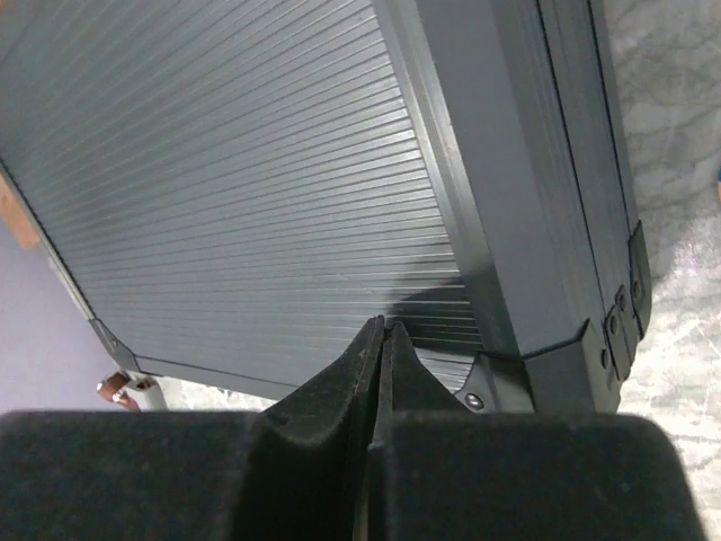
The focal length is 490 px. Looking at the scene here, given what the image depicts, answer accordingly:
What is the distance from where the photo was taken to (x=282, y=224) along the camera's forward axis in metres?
0.165

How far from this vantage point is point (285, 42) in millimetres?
128

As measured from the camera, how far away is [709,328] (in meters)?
0.184

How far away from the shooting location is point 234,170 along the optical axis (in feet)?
0.550

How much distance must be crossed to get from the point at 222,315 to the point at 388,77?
5.71 inches

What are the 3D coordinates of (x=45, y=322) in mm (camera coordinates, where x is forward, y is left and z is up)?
(747, 454, -76)

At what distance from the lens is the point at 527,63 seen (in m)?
0.106

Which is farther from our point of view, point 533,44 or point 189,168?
point 189,168

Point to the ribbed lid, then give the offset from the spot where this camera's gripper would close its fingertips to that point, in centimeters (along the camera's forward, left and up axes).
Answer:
[233,180], offset (2.2, 5.1, 4.9)

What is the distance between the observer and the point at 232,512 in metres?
0.033

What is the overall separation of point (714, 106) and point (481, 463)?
0.175 m

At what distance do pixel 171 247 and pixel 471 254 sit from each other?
0.507 ft

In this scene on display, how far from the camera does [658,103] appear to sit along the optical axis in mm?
160

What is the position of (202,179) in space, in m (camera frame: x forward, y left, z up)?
(0.183, 0.057, 0.033)

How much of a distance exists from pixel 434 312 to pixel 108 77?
15.3 cm

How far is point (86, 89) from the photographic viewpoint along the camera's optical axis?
206 millimetres

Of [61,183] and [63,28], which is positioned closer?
[63,28]

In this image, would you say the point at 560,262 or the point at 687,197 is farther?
the point at 687,197
